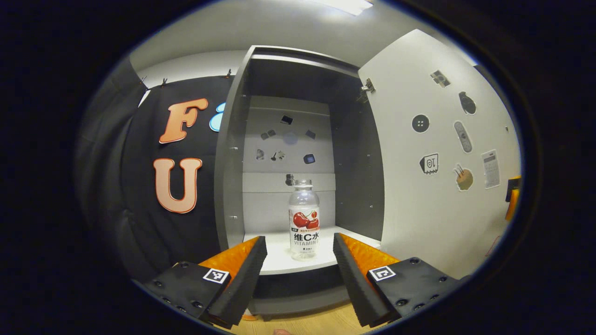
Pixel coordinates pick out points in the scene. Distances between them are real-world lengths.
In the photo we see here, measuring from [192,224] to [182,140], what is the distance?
48.4cm

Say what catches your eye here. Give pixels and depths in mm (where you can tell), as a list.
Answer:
- white shelf (279,260): 260 mm
- bottle (304,218): 269 mm
- cabinet (233,153)

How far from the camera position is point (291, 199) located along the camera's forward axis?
29.7cm

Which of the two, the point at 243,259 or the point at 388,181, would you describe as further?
the point at 388,181

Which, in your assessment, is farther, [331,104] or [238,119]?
[331,104]

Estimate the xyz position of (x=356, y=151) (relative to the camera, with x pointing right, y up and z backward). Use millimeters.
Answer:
(192, 65, -447)

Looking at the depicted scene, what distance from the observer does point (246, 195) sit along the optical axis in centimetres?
48.4

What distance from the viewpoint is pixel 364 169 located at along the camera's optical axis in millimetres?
404

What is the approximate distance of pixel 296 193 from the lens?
0.297 m

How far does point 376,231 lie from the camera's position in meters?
0.325

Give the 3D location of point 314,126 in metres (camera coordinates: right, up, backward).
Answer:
(0.075, 0.205, -0.608)

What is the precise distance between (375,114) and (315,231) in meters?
0.362

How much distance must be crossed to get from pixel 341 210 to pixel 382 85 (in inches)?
19.14

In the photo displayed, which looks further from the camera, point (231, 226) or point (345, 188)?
point (345, 188)

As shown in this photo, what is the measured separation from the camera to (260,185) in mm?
502

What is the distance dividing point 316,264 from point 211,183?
582 millimetres

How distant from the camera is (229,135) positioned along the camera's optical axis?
244 millimetres

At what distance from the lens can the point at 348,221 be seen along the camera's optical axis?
0.463m
